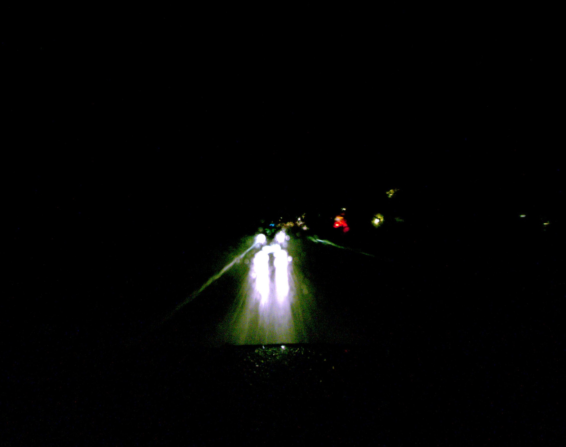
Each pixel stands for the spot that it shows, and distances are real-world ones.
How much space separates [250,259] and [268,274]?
4.35 metres

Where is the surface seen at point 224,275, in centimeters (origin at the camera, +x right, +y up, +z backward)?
(-216, -191, -827)

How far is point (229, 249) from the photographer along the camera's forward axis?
14968 mm

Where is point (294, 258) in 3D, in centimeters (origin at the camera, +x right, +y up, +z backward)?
(59, -186, -1206)

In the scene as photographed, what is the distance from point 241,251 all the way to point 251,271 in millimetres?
6820

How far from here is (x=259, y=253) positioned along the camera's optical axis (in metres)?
15.1

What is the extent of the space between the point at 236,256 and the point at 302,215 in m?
47.2

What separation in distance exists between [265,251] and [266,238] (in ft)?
3.13

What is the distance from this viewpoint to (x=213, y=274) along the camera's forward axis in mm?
7450

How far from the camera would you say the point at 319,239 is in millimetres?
24074

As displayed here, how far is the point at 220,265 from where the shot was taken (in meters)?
9.65

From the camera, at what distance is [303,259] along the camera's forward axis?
1138cm

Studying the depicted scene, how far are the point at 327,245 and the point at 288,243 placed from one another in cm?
475

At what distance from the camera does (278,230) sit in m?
19.2

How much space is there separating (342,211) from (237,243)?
9126 mm

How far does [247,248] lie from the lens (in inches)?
684

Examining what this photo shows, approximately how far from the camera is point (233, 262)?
1044cm

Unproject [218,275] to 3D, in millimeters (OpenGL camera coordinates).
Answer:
(-2202, -1784, -7622)
